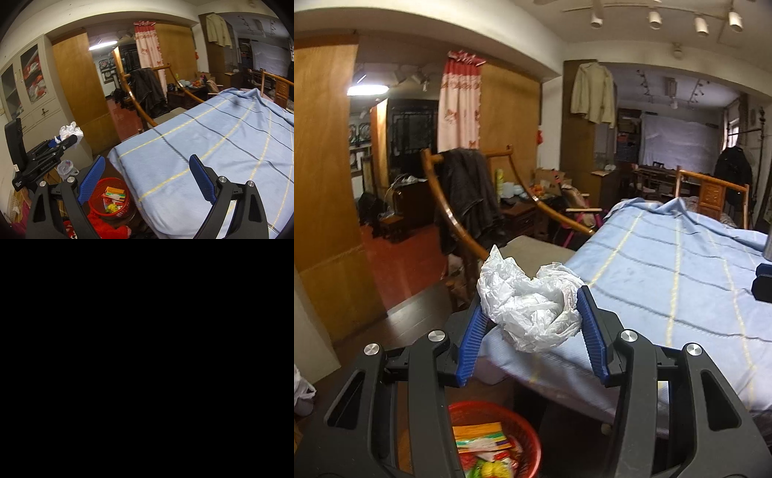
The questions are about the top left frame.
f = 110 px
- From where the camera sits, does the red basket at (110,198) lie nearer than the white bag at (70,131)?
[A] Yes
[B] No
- B
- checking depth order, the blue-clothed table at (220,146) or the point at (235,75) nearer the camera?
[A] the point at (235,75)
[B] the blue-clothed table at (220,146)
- B
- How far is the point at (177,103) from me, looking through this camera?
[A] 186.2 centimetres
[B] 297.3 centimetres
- A
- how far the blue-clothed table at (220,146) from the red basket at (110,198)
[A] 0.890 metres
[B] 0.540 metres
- B
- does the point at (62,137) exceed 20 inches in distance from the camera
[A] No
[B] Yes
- A
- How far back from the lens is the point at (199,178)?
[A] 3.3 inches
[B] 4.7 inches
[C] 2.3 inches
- A
